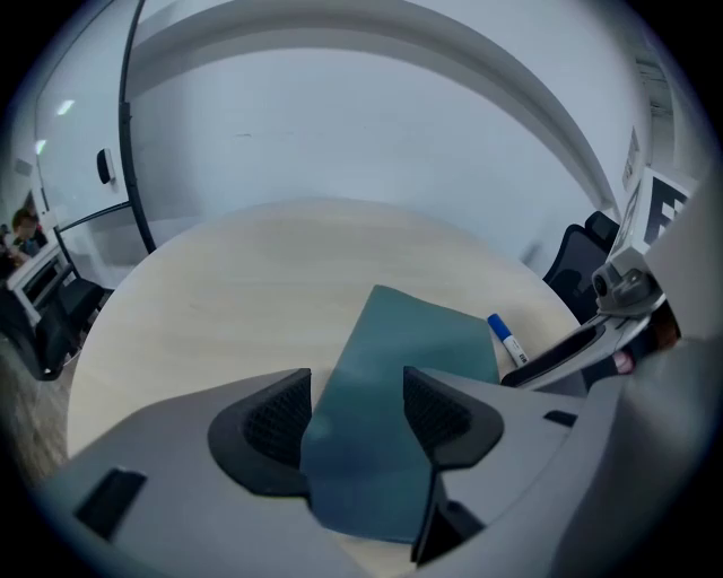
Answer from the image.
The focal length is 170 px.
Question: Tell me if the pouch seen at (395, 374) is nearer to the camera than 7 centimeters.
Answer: no

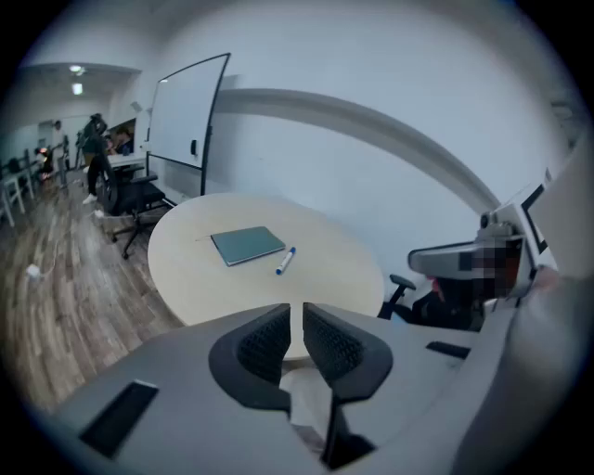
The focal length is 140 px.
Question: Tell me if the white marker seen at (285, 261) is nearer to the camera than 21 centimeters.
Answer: no

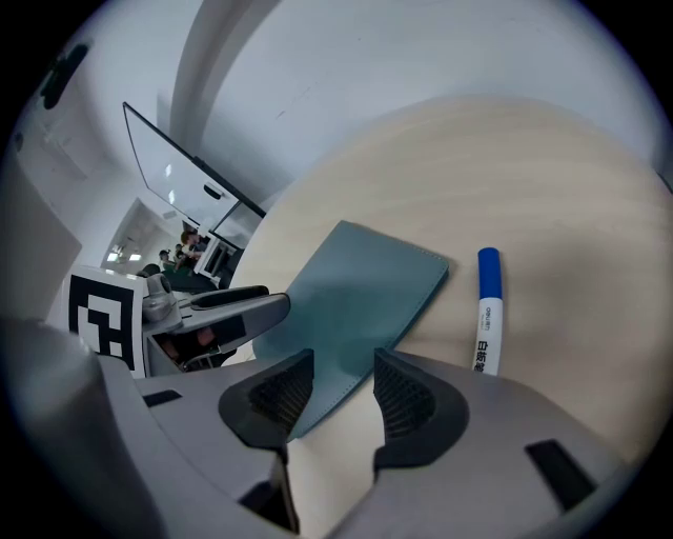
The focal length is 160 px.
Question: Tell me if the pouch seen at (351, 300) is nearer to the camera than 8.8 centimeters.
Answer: no

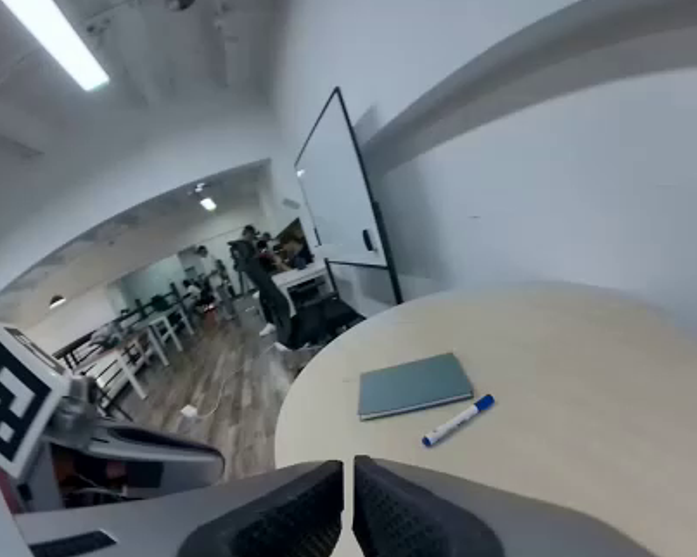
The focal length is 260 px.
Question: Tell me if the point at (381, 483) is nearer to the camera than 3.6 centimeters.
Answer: no

